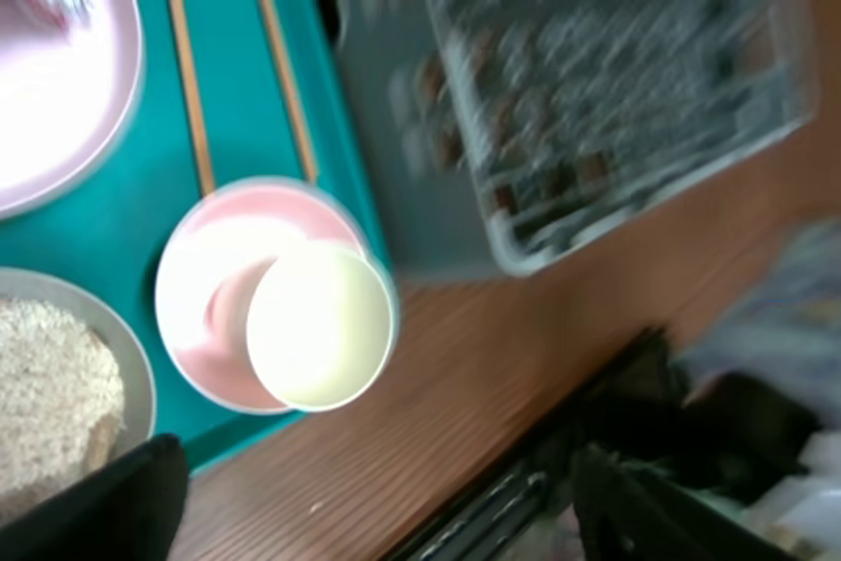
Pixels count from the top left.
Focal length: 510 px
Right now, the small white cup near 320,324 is 0.22 meters from the gripper tips.
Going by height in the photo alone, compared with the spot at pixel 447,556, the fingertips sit higher.
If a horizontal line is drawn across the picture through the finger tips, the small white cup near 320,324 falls above it.
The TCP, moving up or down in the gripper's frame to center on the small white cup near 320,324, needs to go 0.09 meters down.
